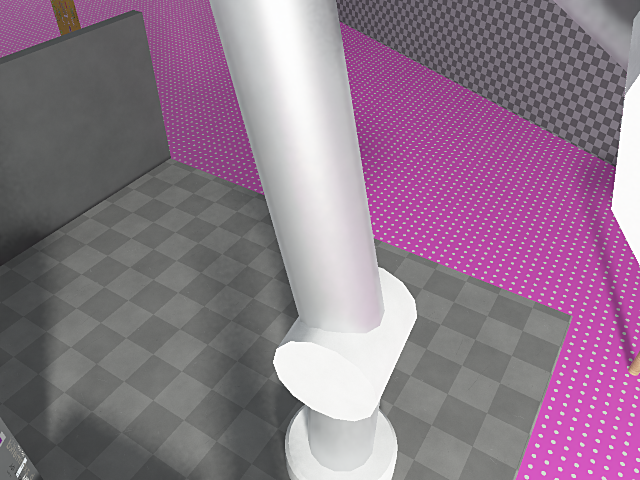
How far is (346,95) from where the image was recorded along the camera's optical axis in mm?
312

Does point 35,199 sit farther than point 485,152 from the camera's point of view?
No

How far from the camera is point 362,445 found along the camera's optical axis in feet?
1.636

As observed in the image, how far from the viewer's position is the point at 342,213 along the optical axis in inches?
13.29

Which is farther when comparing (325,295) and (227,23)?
(325,295)

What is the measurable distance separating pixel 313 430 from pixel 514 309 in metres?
0.364

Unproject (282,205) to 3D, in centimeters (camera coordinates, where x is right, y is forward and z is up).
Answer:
(-2.3, 33.7, 2.2)

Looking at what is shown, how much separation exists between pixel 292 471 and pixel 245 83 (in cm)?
38.9

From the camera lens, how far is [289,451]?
0.537 metres

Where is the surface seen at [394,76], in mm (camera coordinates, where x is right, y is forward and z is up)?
(419, 3024, 919)

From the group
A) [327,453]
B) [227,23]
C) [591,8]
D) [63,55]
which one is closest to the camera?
[591,8]

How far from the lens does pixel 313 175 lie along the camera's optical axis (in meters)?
0.317

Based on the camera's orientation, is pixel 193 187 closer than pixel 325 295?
No

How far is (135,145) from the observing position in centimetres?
94.2

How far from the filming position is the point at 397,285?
43.9 centimetres

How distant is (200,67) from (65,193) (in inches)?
96.00

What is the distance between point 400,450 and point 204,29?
11.482ft

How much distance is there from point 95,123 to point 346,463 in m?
0.649

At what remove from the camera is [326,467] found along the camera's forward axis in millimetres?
524

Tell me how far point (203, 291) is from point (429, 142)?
192.3 centimetres

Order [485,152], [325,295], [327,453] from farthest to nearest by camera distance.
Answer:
[485,152] > [327,453] > [325,295]

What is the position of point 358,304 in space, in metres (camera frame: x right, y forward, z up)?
(0.027, 0.381, -0.046)

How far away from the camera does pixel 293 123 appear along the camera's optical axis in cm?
29.9
